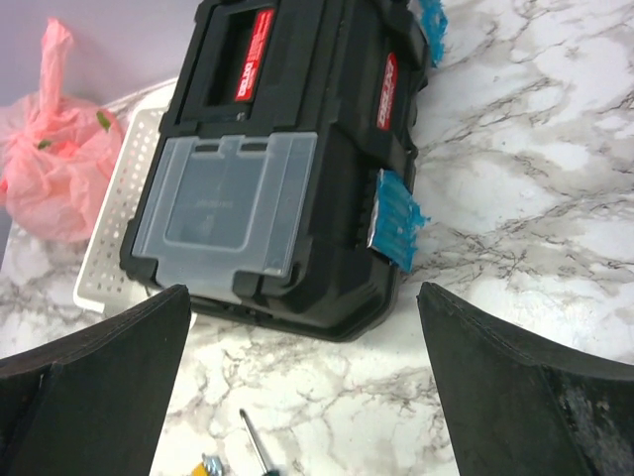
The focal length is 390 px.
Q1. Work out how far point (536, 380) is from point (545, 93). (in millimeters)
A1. 450 millimeters

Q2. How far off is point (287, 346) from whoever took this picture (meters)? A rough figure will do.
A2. 0.46 meters

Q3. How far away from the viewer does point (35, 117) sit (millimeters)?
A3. 617 millimeters

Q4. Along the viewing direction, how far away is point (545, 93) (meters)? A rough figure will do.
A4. 0.42 meters

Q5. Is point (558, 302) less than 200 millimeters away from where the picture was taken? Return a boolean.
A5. false

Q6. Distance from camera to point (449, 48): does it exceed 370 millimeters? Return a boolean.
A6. true

